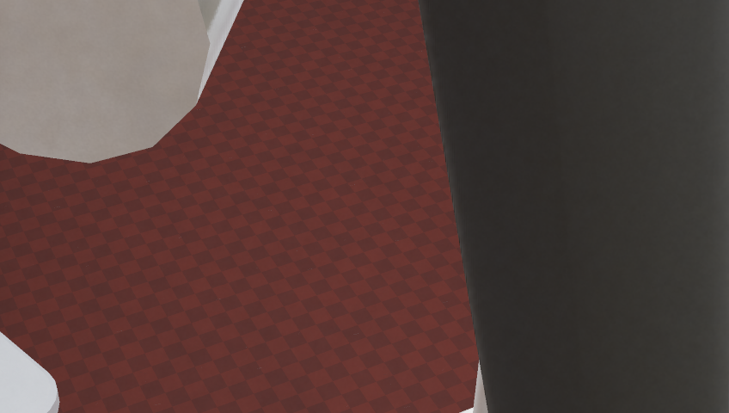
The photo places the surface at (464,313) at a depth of 6.4 feet.
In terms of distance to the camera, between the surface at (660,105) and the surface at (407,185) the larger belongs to the surface at (407,185).
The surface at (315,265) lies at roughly 6.7 feet from the camera.
